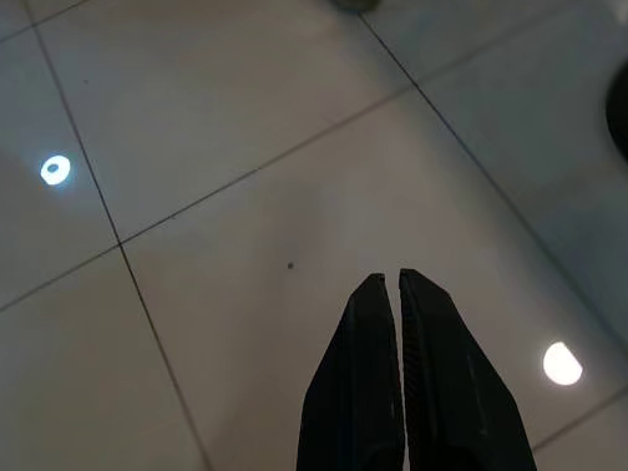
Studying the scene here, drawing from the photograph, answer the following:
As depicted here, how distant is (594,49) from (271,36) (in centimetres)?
58.9

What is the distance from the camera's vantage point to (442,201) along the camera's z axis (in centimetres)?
81.4

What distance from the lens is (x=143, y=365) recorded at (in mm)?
784

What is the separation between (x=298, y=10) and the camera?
38.62 inches

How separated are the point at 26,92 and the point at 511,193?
917mm

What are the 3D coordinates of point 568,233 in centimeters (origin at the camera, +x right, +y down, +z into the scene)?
(40.3, -0.3, 78.4)

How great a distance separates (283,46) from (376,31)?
7.01 inches

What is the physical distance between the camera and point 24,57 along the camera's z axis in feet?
3.38

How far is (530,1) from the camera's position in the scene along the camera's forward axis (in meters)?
0.92

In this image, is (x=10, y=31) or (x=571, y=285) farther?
(x=10, y=31)

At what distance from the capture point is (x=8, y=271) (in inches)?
34.38

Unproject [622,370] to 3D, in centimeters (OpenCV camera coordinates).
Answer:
(43.1, 18.9, 69.2)

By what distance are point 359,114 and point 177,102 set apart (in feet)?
1.11

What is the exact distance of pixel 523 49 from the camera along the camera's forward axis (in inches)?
34.76

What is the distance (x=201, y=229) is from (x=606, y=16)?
0.81 m

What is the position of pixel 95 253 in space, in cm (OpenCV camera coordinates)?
(-36.2, 2.9, 86.2)

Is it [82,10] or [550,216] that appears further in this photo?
[82,10]

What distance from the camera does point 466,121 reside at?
2.799ft

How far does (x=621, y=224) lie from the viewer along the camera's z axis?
2.569 ft

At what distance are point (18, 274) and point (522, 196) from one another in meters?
0.84
